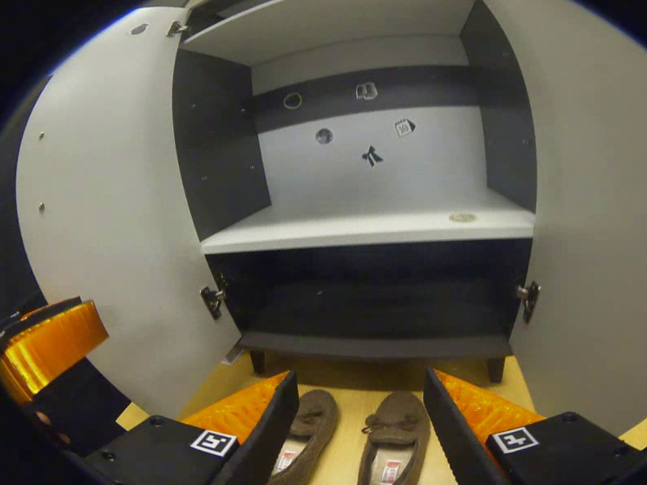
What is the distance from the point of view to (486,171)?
443mm

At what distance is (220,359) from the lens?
1.201 ft

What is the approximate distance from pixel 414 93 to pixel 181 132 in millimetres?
443

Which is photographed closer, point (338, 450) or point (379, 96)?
point (338, 450)

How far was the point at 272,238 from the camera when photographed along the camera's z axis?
343mm

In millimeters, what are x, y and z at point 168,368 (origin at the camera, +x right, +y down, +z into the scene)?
(-219, 183, 267)

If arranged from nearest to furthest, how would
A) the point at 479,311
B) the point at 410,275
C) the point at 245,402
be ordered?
the point at 245,402 → the point at 479,311 → the point at 410,275

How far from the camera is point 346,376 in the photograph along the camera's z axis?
0.424 metres

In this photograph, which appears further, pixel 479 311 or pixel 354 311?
pixel 354 311

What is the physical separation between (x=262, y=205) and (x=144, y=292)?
1.198 feet

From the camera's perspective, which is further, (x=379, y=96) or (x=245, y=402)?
(x=379, y=96)

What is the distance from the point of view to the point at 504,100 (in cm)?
26.7

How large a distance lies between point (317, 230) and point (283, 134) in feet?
1.126

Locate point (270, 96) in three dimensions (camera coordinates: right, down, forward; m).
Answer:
(-0.136, -0.387, 0.511)

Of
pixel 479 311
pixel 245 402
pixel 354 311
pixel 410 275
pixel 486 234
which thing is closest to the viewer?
pixel 245 402

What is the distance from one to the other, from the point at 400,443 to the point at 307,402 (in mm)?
161

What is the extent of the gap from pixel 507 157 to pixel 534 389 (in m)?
0.379

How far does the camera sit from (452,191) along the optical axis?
0.483 meters

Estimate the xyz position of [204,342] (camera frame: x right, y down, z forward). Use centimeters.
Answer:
(-19.1, 16.8, 34.6)

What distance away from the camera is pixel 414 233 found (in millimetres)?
277

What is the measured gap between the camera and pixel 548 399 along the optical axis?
138 millimetres

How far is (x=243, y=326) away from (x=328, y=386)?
0.202 metres

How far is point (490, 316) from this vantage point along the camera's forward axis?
346 mm
